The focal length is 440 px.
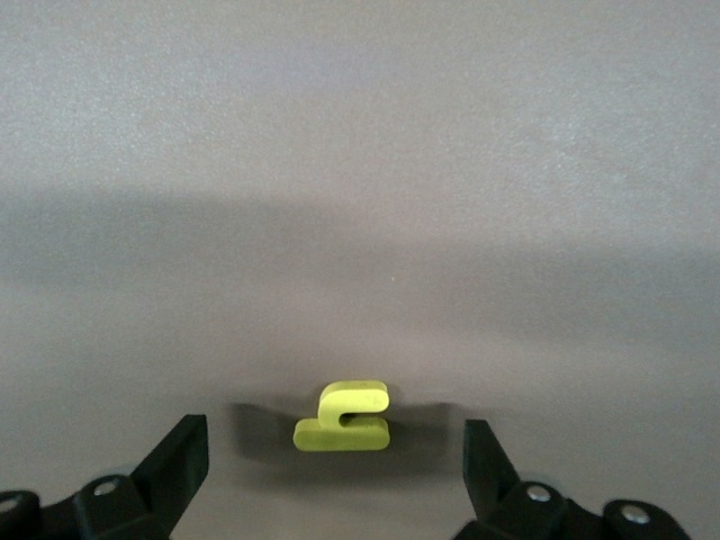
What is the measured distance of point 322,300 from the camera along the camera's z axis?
0.150 metres

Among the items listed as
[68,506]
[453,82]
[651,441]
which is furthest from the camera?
[651,441]

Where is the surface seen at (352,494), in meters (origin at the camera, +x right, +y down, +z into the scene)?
(-0.004, 0.083, 0.163)

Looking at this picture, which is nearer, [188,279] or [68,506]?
[68,506]

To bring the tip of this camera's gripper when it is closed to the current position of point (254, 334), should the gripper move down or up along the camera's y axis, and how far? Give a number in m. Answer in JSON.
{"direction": "up", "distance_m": 0.041}

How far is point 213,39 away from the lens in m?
0.136

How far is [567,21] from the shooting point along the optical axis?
133 millimetres

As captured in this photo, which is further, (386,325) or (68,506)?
(386,325)

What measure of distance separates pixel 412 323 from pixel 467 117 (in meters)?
0.070

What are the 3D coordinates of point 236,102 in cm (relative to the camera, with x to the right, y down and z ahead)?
(-4.1, -5.5, 13.9)

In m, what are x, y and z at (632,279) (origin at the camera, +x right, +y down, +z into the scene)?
(0.092, 0.002, 0.147)

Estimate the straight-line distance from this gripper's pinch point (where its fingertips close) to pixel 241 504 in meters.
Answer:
0.044

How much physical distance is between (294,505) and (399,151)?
135 millimetres

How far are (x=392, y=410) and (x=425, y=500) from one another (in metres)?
0.039

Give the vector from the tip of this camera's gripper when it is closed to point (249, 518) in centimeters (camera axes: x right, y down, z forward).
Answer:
(-3.4, 3.1, 0.2)

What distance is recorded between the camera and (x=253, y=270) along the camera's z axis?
149mm

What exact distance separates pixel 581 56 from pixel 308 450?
0.516 ft

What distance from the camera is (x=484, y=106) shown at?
0.454 ft

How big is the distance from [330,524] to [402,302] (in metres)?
0.092

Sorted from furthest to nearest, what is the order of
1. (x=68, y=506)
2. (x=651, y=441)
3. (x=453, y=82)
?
(x=651, y=441)
(x=453, y=82)
(x=68, y=506)

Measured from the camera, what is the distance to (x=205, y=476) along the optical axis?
0.150 meters

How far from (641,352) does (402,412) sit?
8.7cm

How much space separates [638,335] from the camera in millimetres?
151

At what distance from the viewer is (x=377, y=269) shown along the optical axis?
14.8 centimetres

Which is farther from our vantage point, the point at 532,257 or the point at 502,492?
the point at 532,257

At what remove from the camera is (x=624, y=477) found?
0.161 metres

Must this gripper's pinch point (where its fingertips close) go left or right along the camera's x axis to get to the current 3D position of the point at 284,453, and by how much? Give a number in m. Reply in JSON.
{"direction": "left", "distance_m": 0.019}
